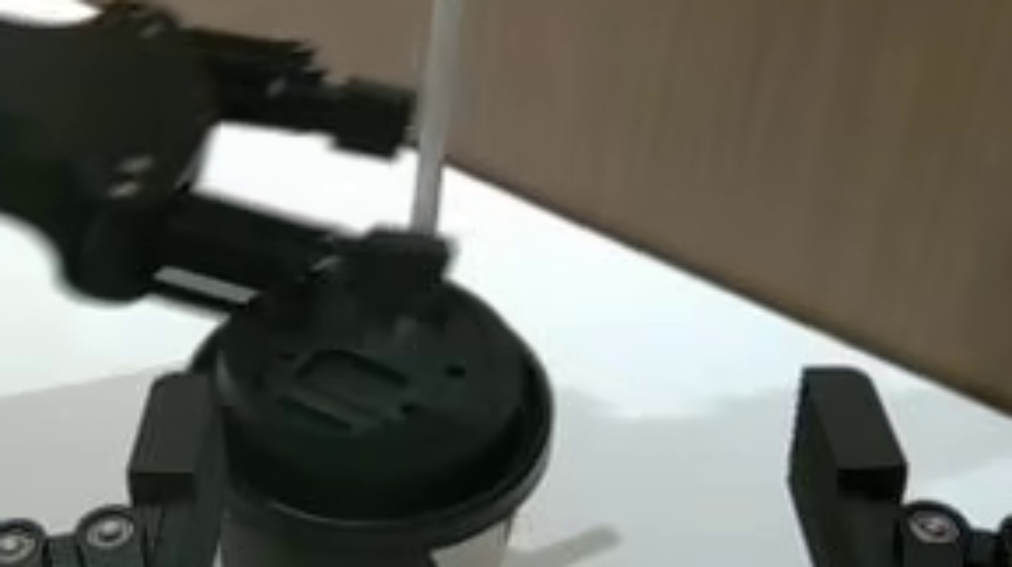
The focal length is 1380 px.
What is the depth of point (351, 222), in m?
0.56
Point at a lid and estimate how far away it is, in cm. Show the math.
Position in the image: (365, 414)
Opposite edges: (338, 277), (417, 516)
Span in pixels = √((417 - 338)² + (516 - 277)²) = 252 px
Physical span ≈ 5.9 cm
Depth = focal length · physical span / span in pixels = 1380 · 5.9 / 252 = 32.3 cm
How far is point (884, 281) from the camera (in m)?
0.51
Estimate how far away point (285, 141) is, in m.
0.60
